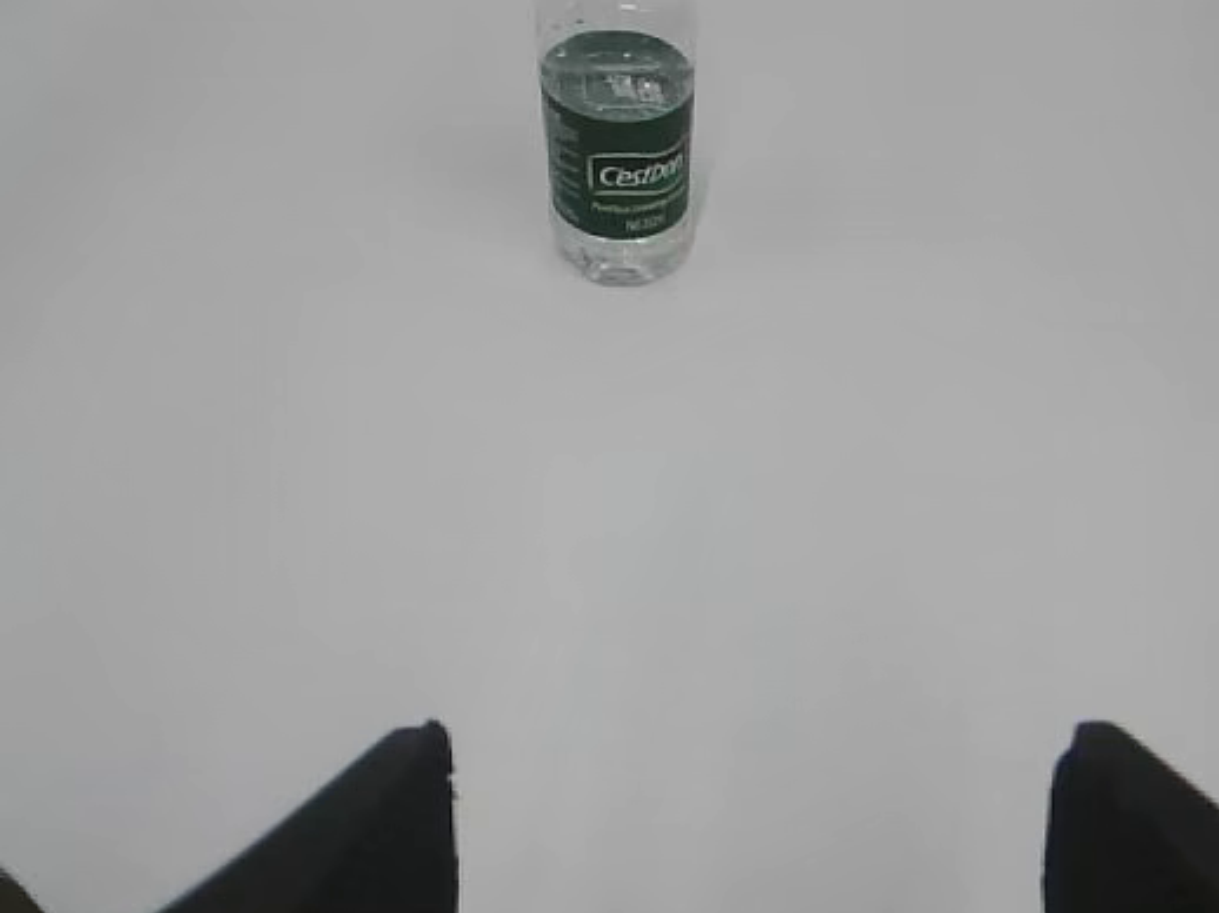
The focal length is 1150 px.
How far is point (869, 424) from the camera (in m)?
0.452
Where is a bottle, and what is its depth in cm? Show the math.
Position in the image: (615, 57)
Edge pixels: (547, 142), (688, 142)
Span in pixels = 688 - 547 = 141 px
Physical span ~ 5.4 cm
Distance = focal length * physical span / span in pixels = 1150 * 5.4 / 141 = 44.0 cm
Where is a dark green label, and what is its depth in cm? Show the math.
Position in the image: (620, 175)
Edge pixels: (551, 166), (688, 170)
Span in pixels = sqrt((688 - 551)**2 + (170 - 166)**2) = 137 px
Physical span ~ 5.3 cm
Distance = focal length * physical span / span in pixels = 1150 * 5.3 / 137 = 44.5 cm
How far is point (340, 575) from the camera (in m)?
0.393
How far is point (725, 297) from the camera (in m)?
0.490
